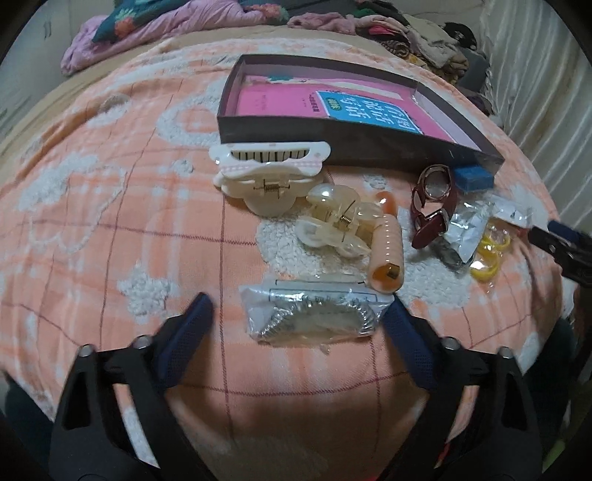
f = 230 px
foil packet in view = true
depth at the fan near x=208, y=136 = not in frame
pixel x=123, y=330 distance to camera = 9.0 cm
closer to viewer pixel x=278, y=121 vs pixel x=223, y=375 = pixel x=223, y=375
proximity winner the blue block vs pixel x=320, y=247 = pixel x=320, y=247
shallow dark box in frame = true
